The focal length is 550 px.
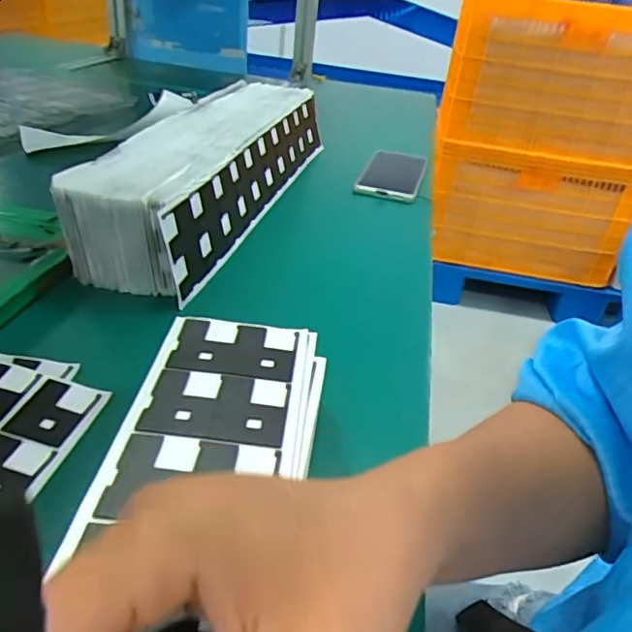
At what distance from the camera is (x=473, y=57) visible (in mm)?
1478

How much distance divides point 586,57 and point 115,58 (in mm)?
1169

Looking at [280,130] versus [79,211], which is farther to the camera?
[280,130]

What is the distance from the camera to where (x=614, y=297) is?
1.733 m

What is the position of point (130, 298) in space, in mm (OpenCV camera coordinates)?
(-146, -14, 436)

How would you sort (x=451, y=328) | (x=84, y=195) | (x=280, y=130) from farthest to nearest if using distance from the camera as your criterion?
(x=451, y=328)
(x=280, y=130)
(x=84, y=195)

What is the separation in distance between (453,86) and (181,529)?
160.9 centimetres

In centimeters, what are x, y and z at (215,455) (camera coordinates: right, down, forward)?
(-4.5, 6.3, 25.1)

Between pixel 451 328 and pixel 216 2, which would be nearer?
pixel 216 2

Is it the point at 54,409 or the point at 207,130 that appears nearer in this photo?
the point at 54,409

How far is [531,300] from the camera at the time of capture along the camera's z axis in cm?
179.0

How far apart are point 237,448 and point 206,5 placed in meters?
1.114

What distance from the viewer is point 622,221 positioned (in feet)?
5.337

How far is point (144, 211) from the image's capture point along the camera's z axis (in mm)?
403

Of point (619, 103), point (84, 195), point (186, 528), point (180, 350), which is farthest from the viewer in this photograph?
point (619, 103)

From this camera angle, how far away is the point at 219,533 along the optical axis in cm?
12.6

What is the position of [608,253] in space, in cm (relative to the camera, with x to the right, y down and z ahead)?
(89.3, -19.1, 169.1)

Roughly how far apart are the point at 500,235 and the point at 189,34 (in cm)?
105.6

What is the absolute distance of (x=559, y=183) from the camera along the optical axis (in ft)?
5.320

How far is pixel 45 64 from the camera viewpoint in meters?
0.905

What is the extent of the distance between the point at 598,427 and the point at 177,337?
0.737 feet

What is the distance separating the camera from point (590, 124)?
151.8 cm

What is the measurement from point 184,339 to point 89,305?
0.145m
